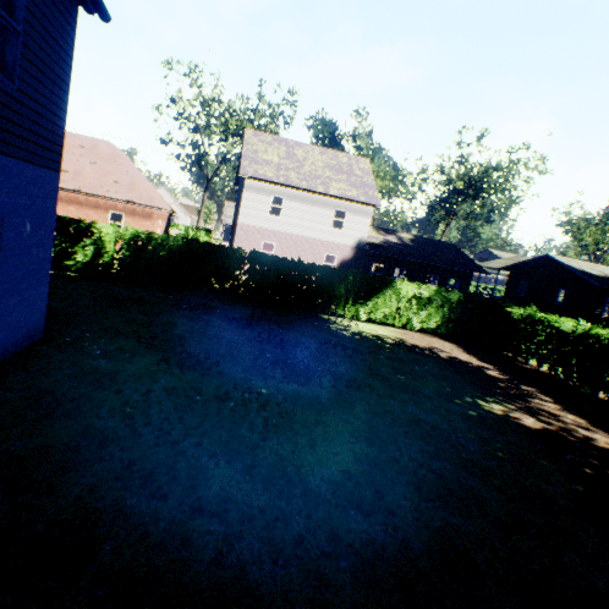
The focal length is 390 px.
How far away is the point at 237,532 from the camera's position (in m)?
4.18

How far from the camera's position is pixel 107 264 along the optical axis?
15594 millimetres

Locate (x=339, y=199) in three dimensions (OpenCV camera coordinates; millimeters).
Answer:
(2609, -8087, 30117)

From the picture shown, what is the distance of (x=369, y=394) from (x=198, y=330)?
17.1 ft

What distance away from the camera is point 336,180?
3124 cm

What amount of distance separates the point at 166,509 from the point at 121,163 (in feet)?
100

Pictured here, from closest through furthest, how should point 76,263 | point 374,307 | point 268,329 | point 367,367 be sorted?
point 367,367 → point 268,329 → point 76,263 → point 374,307

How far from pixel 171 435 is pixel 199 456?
2.06 ft

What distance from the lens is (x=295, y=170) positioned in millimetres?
30347

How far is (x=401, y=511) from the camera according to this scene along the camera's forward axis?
17.0ft

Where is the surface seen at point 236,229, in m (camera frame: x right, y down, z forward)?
(-5.13, -5.66, 28.86)

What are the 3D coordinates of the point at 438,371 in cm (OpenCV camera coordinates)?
(417, 207, 1262)

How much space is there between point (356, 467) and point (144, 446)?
121 inches

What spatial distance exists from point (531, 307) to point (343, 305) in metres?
7.55

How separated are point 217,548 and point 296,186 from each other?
90.1 ft

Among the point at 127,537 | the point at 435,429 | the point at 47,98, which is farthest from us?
the point at 435,429

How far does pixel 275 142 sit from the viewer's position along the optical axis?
32290 millimetres

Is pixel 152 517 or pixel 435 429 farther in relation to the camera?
pixel 435 429

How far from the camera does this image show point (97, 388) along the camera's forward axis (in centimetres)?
654

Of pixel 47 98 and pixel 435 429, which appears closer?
pixel 47 98

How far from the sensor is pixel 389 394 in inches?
374

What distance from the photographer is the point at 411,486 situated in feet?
19.1

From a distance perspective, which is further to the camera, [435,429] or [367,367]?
[367,367]
